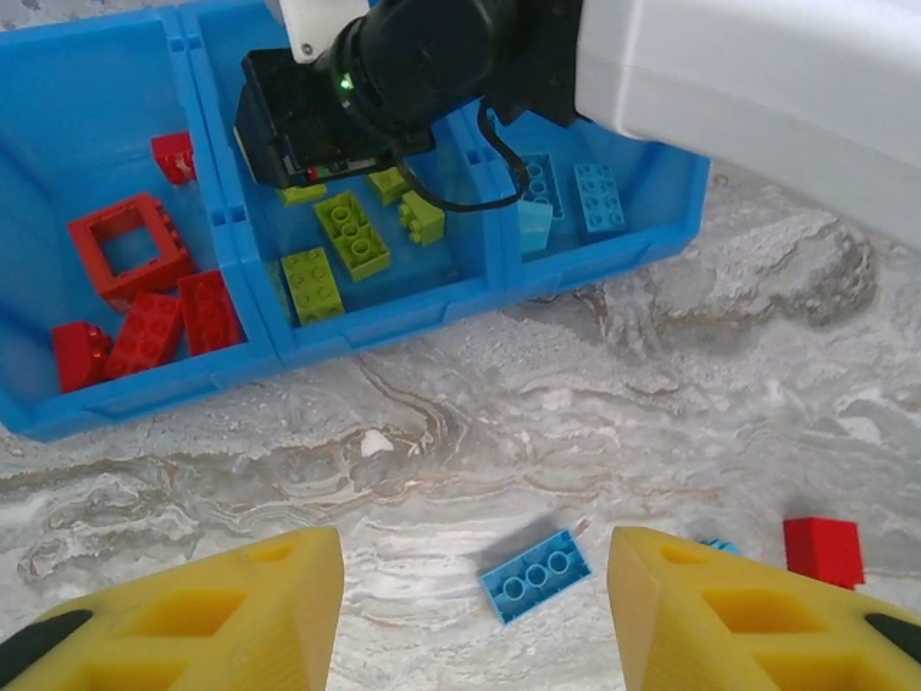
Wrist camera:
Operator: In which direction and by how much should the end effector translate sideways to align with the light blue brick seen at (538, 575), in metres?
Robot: 0.041 right
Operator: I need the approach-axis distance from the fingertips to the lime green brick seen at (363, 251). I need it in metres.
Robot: 0.340
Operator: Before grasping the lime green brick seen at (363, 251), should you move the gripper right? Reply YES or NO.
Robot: NO
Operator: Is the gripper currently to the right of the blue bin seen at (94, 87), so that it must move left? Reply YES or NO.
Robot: YES
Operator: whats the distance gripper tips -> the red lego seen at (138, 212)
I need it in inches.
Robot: 16.2
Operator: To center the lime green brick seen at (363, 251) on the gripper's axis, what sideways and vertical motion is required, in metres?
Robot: 0.083 left / 0.046 down
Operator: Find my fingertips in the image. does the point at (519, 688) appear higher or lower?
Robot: lower
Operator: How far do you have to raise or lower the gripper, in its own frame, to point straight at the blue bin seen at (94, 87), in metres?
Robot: 0.067 up
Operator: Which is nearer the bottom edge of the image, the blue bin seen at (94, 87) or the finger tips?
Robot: the finger tips
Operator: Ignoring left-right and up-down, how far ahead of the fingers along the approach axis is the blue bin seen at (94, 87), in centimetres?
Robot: 34.6
